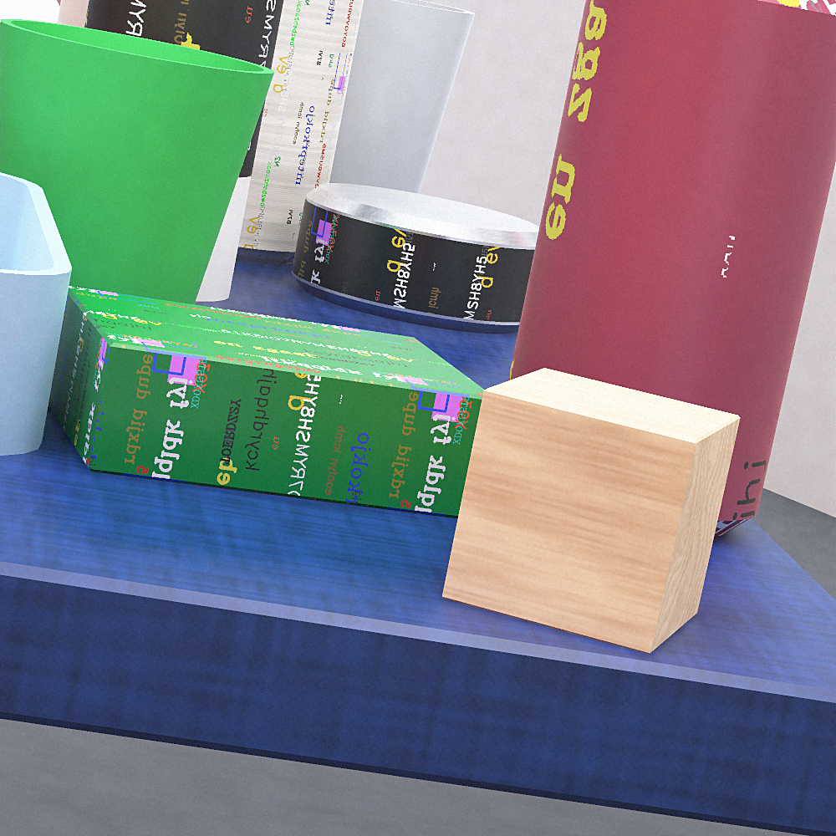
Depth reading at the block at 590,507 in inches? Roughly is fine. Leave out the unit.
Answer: 21
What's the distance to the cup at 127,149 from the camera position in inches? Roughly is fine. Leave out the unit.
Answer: 29
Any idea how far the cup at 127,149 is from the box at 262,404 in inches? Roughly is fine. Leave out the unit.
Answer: 7
